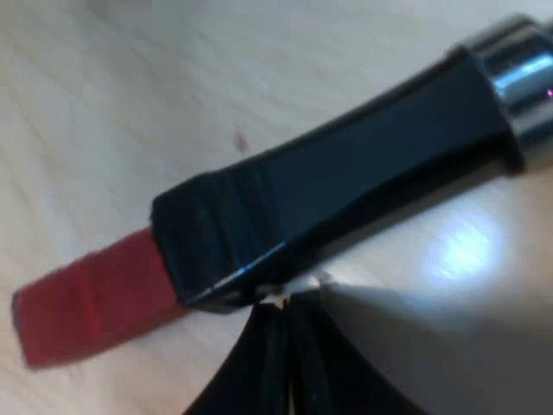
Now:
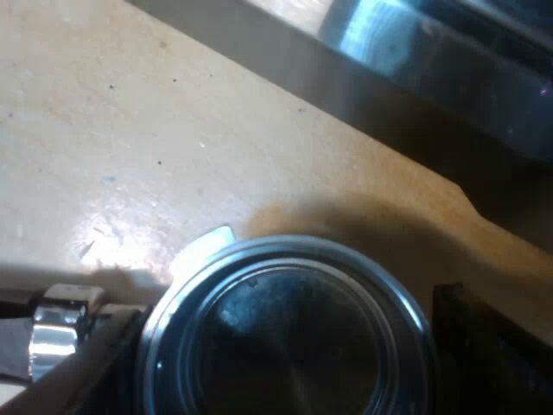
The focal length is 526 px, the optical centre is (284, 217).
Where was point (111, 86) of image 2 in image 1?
out of view
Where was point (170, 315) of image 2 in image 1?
out of view
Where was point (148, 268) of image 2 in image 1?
out of view
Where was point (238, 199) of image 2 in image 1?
out of view
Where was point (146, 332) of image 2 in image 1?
out of view
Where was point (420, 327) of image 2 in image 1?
out of view
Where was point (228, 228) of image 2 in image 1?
out of view
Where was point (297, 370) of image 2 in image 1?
out of view
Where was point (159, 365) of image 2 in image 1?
out of view
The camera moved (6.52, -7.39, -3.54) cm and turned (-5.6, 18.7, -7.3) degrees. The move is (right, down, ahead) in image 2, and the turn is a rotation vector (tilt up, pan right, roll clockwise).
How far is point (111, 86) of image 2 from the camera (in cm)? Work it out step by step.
Match in image 1: out of view, so can't triangulate
Depth by eye: about 14.4 cm
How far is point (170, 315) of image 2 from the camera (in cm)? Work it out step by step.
Match in image 1: out of view, so can't triangulate
Depth by eye: about 10.7 cm
